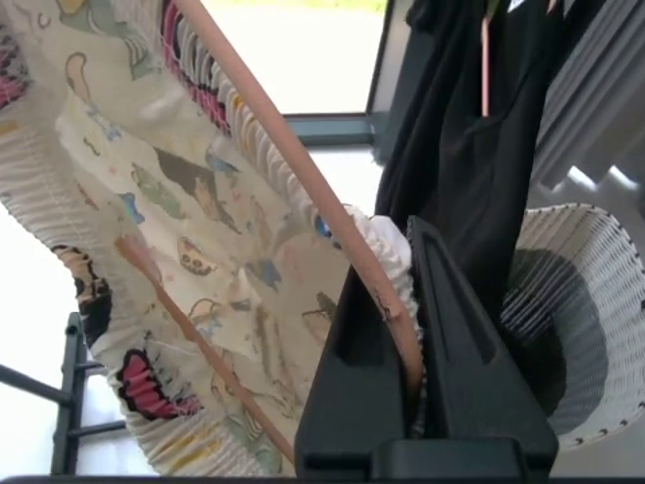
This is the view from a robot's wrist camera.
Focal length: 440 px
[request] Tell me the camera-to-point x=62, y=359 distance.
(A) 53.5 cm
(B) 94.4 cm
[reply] (B)
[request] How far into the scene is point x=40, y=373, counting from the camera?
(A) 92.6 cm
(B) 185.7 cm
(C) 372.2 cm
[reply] (A)
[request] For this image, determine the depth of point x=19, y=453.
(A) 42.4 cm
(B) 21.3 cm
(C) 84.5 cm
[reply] (C)
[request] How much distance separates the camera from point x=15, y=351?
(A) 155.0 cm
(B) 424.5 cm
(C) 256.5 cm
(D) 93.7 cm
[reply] (D)
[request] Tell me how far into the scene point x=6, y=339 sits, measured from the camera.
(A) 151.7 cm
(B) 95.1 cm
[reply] (B)
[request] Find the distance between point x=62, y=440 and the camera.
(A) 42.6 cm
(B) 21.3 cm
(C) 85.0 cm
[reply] (C)
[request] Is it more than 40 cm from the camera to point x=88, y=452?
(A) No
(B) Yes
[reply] (B)
